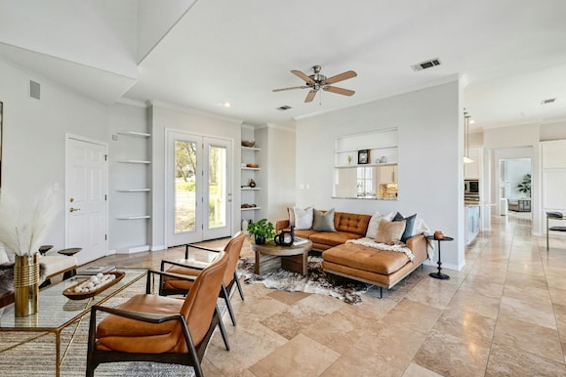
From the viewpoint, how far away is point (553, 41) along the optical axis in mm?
2987

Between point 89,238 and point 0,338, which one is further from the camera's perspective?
point 89,238

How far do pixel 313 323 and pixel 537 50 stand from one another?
13.6 ft

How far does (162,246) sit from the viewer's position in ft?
16.8

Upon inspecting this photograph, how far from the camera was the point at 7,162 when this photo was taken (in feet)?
9.57

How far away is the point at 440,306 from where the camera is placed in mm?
2815

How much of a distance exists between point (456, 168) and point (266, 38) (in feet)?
10.9

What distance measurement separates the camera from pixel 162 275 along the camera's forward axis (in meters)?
2.23

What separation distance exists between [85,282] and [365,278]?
110 inches

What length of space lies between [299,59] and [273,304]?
3.00 m

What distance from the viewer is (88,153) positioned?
4190 mm

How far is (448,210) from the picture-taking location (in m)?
4.03

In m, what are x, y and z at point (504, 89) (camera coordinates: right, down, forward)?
(3.85, -1.74, 4.54)

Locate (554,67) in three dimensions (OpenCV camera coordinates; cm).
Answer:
(386, -172, 372)

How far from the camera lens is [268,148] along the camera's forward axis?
6.88 m

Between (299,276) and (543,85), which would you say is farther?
(543,85)

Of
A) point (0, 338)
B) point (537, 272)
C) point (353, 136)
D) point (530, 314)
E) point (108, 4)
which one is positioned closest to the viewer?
point (0, 338)

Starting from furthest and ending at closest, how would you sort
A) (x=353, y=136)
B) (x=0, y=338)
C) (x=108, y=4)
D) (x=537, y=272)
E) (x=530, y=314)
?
(x=353, y=136), (x=537, y=272), (x=108, y=4), (x=530, y=314), (x=0, y=338)

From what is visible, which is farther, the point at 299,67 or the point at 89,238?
the point at 89,238

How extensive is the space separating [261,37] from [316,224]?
327 cm

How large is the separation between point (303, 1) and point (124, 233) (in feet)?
16.1

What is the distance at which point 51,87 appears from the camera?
3.48 metres

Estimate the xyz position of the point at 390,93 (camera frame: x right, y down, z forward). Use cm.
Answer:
(190, -169, 455)
